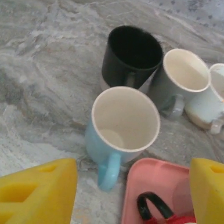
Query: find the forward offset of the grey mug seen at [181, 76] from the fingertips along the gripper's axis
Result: About 28.0 cm
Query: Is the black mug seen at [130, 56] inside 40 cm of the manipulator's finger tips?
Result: Yes
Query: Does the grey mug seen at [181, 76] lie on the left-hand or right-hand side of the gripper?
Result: Right
